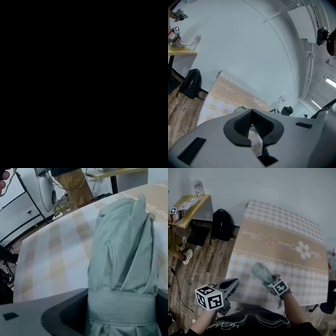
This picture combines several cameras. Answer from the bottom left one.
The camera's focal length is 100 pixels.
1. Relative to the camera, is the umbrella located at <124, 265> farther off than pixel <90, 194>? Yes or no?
No.
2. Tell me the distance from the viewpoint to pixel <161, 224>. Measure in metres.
0.133 metres.
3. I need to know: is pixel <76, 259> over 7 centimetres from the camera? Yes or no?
Yes.
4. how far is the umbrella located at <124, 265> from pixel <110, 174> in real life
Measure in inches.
37.8 inches.
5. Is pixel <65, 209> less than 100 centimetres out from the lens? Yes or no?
No.
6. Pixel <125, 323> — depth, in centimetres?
6.8 centimetres.
